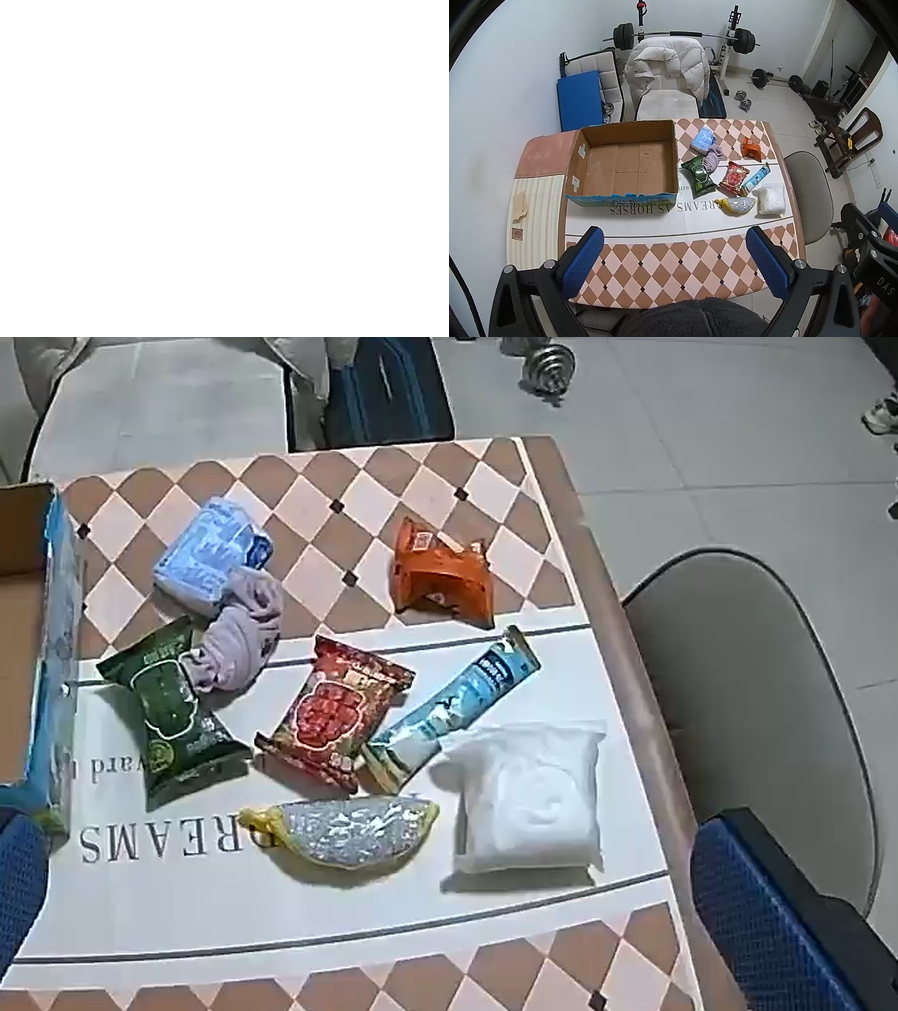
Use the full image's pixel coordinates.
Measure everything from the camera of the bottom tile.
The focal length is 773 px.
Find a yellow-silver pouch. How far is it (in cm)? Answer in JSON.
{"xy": [344, 832], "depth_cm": 51.7}
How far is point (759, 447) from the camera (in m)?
1.889
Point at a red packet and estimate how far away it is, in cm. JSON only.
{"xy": [335, 713], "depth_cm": 57.2}
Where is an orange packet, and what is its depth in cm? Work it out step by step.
Location: (438, 569)
Edge pixels: (389, 560), (494, 580)
Apparent size = √((494 − 389)² + (580 − 560)²) = 107 px
Physical size ≈ 9.0 cm
Distance = focal length × physical size ÷ apparent size = 773 × 9.0 ÷ 107 = 65.0 cm
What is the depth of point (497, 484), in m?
0.752
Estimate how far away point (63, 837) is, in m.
0.531
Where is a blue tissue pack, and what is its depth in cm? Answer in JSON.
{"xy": [207, 550], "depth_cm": 64.5}
